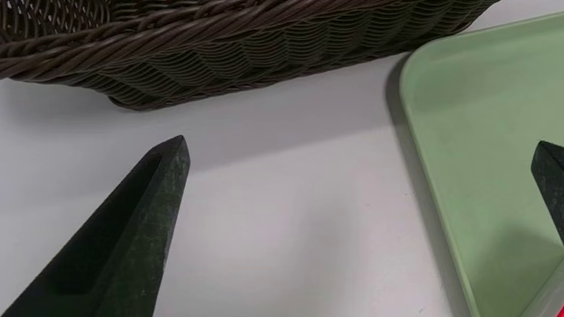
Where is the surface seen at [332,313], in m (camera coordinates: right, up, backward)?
(0.026, -0.078, -0.230)

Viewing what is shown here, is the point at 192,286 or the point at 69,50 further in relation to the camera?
the point at 192,286

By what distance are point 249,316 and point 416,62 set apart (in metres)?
0.173

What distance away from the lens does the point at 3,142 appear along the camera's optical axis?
31.4 centimetres

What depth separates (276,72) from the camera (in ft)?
0.932

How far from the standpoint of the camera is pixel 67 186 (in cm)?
29.1

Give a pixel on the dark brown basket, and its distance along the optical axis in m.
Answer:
(223, 20), 0.195 m

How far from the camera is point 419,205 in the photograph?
24.7cm

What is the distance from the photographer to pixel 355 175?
261 mm

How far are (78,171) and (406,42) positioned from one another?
21.5 centimetres

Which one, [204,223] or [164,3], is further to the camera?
[164,3]

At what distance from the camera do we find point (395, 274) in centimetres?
23.3

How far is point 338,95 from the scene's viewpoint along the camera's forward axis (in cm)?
28.6

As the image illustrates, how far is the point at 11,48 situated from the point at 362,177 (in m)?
0.177

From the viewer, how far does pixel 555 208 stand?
0.108m

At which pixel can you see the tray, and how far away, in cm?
(475, 99), 26.6 cm

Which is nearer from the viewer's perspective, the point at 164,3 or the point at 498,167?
the point at 498,167

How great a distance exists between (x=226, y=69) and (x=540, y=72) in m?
0.186

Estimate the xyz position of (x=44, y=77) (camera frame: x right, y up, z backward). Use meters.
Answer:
(-0.100, 0.034, -0.206)
